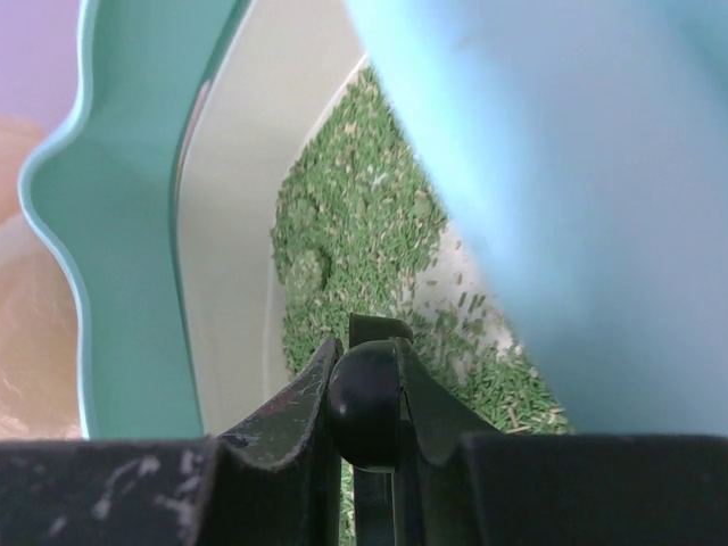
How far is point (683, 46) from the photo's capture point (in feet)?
0.283

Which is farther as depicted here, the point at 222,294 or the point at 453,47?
the point at 222,294

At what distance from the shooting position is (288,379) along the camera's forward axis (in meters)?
0.357

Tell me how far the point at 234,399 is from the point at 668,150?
0.314 meters

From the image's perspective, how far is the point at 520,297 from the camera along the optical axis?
62 millimetres

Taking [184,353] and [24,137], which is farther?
[24,137]

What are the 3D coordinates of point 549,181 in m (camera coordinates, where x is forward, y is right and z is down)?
(0.060, 0.023, -0.011)

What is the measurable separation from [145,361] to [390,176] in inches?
7.30

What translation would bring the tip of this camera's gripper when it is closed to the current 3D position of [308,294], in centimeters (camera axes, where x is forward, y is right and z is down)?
(20.2, -4.1, -0.7)

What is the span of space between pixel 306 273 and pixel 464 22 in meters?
0.287

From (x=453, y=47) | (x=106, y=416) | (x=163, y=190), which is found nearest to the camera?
(x=453, y=47)

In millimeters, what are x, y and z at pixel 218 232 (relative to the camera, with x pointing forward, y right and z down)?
(371, -107, -30)

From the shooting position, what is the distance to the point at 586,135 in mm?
63

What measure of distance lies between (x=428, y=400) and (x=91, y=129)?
269 mm

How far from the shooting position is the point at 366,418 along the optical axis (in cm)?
9.9

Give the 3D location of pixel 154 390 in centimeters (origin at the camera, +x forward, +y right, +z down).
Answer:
(29.6, -12.4, 7.0)

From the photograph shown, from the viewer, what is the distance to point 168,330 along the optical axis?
1.058ft

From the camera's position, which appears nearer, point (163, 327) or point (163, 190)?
point (163, 327)

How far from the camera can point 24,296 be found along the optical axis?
27.9 cm

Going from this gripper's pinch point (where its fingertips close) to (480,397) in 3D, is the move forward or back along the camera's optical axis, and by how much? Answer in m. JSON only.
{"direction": "forward", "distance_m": 0.091}

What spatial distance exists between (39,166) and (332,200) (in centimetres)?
17.2

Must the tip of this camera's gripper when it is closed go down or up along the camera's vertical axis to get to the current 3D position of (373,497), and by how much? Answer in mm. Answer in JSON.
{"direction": "down", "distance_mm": 33}

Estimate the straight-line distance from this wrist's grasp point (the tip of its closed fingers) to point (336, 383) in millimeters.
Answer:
48

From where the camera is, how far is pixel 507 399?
22.8 centimetres

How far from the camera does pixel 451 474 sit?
0.042 metres

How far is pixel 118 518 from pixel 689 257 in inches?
2.64

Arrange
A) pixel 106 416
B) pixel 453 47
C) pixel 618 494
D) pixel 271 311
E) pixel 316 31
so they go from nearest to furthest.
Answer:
pixel 618 494 < pixel 453 47 < pixel 106 416 < pixel 316 31 < pixel 271 311
